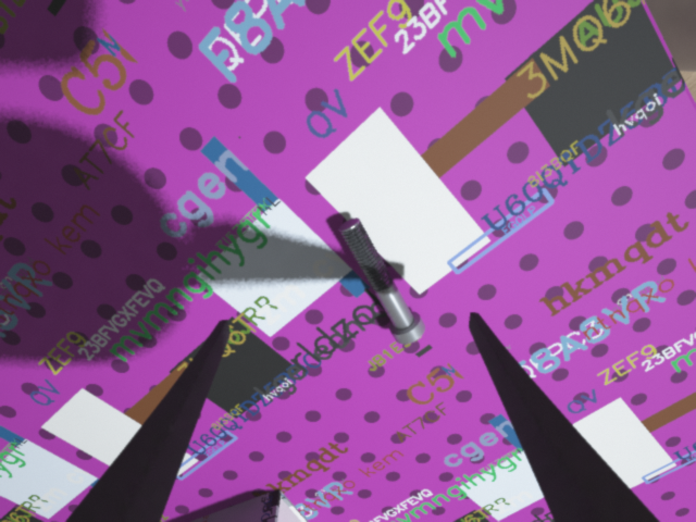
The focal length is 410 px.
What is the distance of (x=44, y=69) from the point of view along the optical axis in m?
0.118

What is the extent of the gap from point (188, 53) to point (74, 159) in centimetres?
5.0

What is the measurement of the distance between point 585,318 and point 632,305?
18mm

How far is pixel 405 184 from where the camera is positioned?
0.136 m

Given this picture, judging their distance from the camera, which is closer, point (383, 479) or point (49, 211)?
point (49, 211)

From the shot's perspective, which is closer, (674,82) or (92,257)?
(674,82)

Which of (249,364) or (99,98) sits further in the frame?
(249,364)

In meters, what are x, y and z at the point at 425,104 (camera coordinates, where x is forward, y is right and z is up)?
(0.125, 0.024, 0.047)

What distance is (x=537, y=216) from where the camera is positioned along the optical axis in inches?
5.58

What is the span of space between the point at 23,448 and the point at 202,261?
0.131m

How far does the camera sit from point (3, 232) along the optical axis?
140 millimetres

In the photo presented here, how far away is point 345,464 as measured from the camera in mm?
194

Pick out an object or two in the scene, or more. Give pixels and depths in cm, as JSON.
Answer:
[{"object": "bolt", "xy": [382, 283], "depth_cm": 14.0}]

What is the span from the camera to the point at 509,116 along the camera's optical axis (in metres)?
0.127

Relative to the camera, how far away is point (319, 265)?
14.8 cm

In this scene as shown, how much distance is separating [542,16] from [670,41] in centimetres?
27.7

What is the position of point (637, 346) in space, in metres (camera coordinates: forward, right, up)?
(0.167, 0.117, -0.035)

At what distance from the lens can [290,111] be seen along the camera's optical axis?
0.410ft
